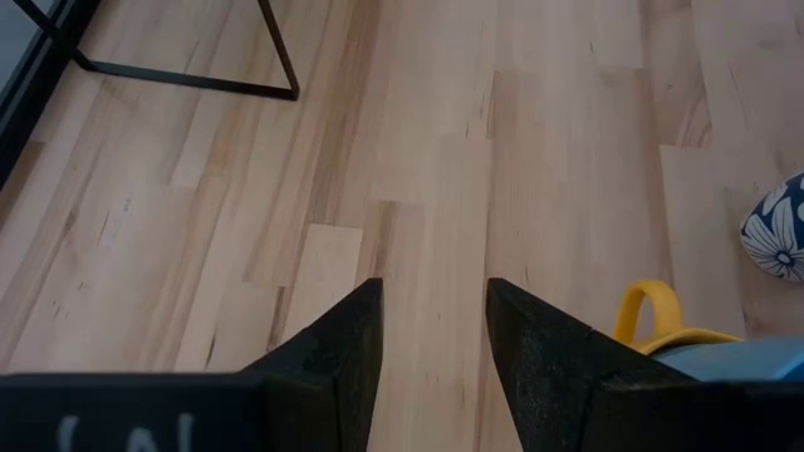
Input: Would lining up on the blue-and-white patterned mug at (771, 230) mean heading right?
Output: yes
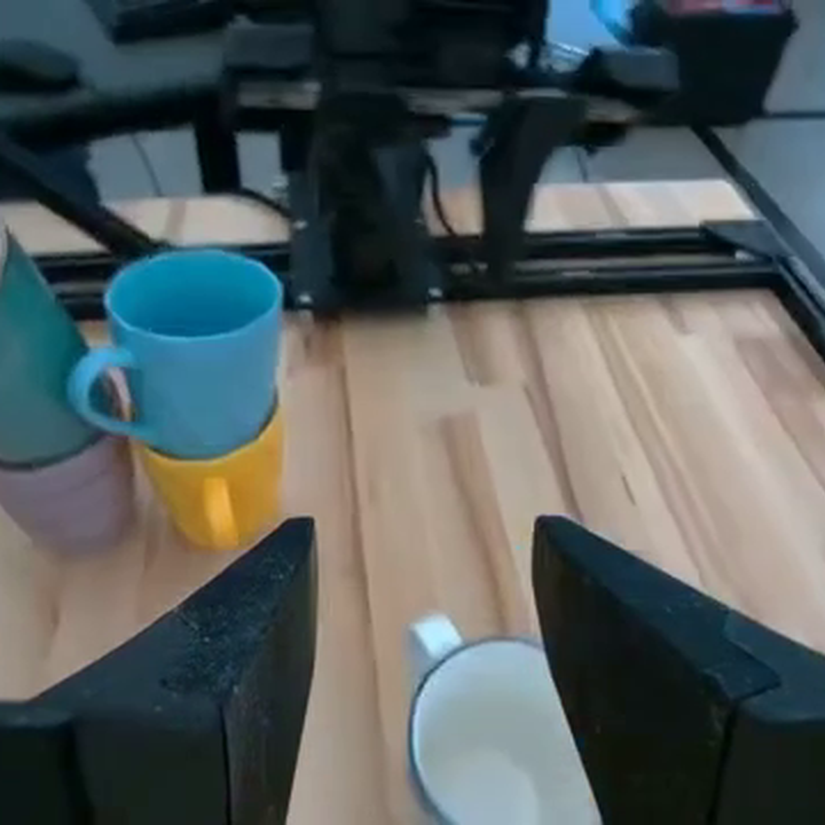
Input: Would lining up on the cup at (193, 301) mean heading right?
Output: no
